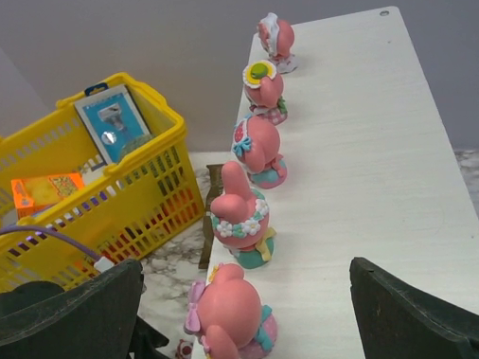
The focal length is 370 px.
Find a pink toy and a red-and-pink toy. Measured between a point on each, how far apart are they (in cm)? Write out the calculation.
Pink toy: pixel (255, 146), depth ≈ 29.1 cm
Red-and-pink toy: pixel (276, 34), depth ≈ 40.5 cm
Gap in the image plane ≈ 14.7 cm
Depth gap = 40.5 − 29.1 = 11.4 cm
Total distance = √(gap in the image plane² + depth gap²) = √(14.7² + 11.4²) = 18.6 cm
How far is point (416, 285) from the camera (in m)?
0.24
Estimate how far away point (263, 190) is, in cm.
32.8
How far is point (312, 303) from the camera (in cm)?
24.9
